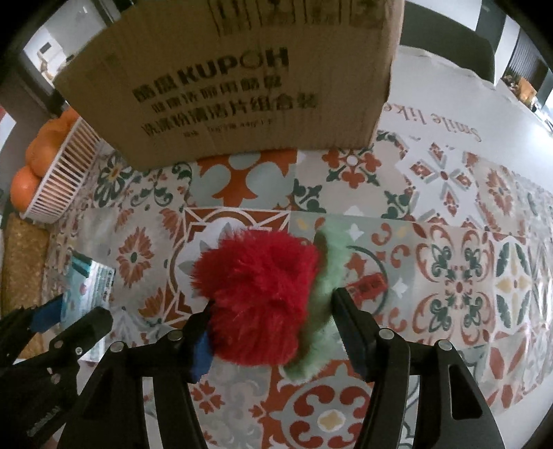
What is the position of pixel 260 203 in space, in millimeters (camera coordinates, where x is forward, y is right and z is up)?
(159, -14, 26)

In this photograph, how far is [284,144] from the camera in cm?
16.0

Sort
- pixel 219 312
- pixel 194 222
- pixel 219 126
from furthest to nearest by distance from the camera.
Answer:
pixel 194 222, pixel 219 126, pixel 219 312

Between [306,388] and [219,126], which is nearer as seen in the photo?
[306,388]

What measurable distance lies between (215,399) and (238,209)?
149 mm

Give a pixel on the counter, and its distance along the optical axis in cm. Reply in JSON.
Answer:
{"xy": [449, 276], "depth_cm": 12.2}

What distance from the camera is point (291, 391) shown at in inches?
4.58

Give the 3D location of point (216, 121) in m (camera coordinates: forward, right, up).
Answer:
(0.132, -0.045, 0.084)

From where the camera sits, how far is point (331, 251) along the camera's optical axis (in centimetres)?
12.2

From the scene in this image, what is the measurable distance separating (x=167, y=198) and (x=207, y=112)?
9.1cm

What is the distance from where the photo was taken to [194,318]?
3.39 inches

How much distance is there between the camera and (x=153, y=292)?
0.150 meters

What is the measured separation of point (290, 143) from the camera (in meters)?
0.158

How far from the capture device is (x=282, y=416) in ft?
0.362

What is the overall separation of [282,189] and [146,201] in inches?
5.32

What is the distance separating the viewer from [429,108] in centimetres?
17.2

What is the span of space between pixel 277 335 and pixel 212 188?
0.431ft

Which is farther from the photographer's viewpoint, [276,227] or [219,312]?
[276,227]
